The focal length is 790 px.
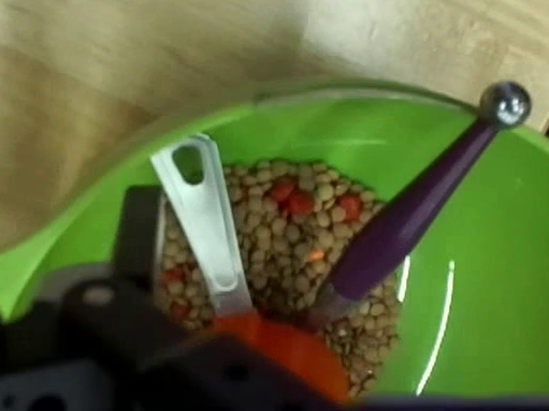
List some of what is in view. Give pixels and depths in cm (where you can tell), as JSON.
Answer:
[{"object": "tapered purple handle", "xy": [406, 229], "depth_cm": 21.6}, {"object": "red-orange cup", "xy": [292, 356]}]

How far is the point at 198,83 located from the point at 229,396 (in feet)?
0.597

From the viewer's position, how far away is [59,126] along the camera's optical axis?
25.6cm

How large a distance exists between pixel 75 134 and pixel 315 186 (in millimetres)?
82

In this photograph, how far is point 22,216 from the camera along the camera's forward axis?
0.862 ft

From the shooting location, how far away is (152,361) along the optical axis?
100 mm

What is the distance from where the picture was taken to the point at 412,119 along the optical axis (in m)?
0.218

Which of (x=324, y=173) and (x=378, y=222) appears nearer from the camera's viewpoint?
(x=378, y=222)

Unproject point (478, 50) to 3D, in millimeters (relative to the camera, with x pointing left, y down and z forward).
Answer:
(-72, -55, 277)

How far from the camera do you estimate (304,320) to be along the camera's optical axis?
26.8 centimetres

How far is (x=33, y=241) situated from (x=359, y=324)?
136 mm

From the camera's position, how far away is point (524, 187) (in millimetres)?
226

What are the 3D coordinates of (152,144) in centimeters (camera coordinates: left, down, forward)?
(2.9, -1.4, 18.3)

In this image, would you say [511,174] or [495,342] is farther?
[495,342]

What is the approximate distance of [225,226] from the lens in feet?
0.791

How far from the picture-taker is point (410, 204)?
21.1 centimetres

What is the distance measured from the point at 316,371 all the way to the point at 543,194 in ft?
0.284
